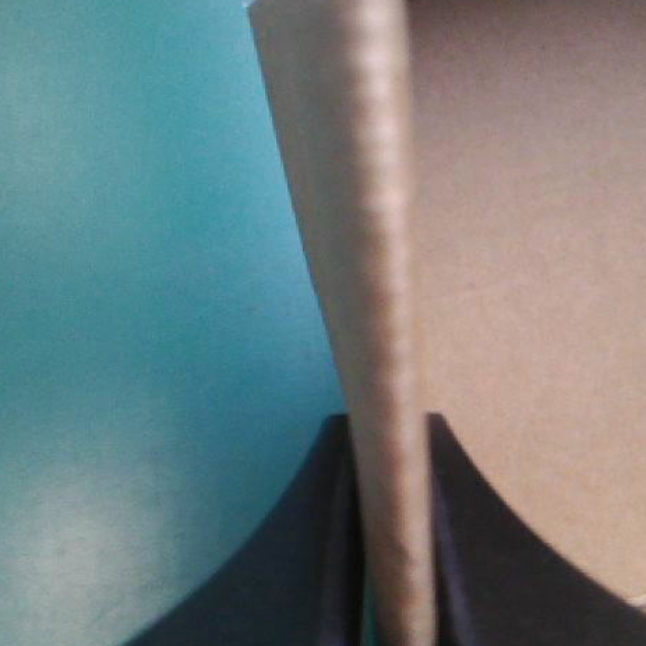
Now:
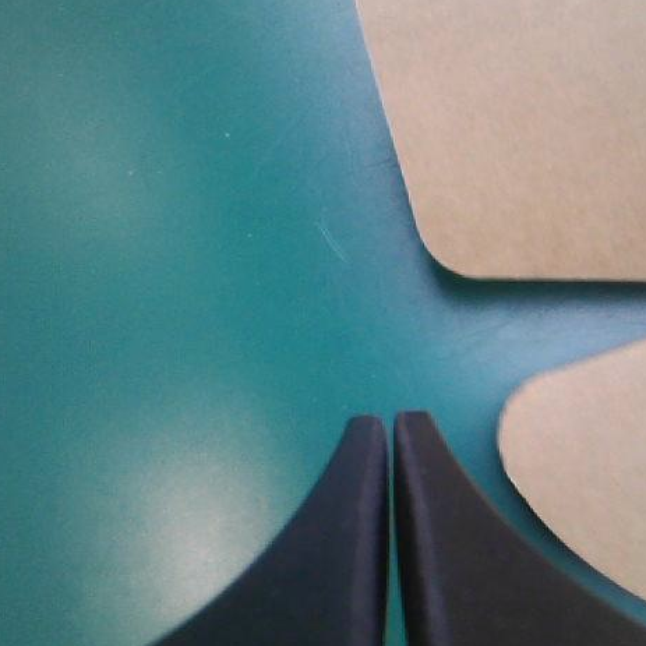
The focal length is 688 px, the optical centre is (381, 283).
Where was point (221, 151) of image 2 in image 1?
out of view
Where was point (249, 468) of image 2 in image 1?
out of view
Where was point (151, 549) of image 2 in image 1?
out of view
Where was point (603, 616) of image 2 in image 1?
on the gripper
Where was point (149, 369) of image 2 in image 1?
out of view
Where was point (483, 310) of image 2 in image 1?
out of view
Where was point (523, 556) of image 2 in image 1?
on the gripper
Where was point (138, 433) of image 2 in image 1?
out of view
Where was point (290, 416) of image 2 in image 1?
out of view
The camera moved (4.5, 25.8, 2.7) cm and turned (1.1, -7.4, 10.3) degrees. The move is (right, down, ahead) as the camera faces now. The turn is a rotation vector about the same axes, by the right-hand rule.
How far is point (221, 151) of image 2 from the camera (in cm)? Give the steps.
In image 1: out of view, so can't triangulate
Depth by eye ≈ 25.2 cm
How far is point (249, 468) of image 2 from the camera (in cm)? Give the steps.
In image 1: out of view, so can't triangulate
Depth by eye ≈ 22.9 cm
